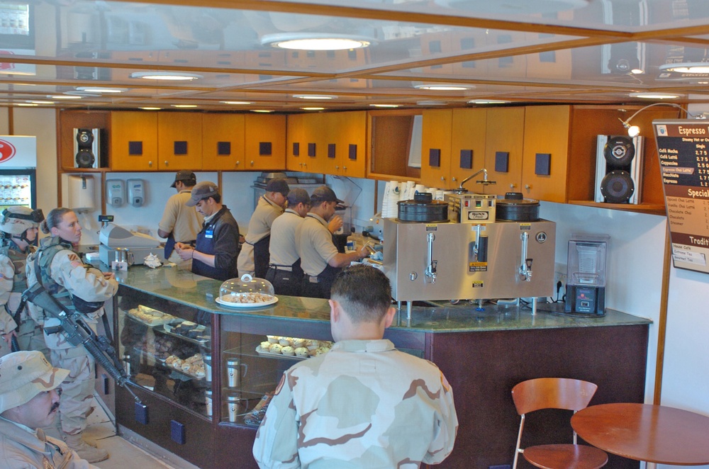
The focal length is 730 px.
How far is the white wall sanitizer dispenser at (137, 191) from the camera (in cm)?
823.4
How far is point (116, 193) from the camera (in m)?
8.078
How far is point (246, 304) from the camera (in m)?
4.184
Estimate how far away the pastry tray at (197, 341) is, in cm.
460.2
